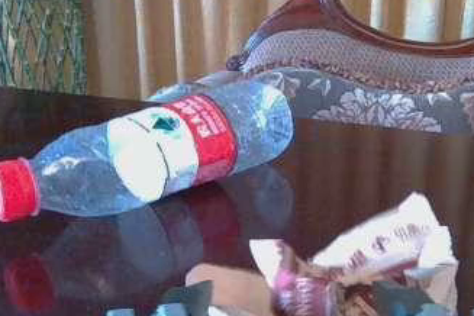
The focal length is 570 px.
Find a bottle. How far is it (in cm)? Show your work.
Position in the image: (113, 165)
Endpoints: (126, 115), (152, 200)
Size in pixels = √((152 - 126)² + (200 - 115)²) = 89 px
Actual size ≈ 5.5 cm
Depth = focal length × actual size / size in pixels = 570 × 5.5 / 89 = 35.2 cm
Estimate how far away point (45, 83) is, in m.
2.017
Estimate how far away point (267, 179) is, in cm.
40.8
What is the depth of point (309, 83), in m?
1.490
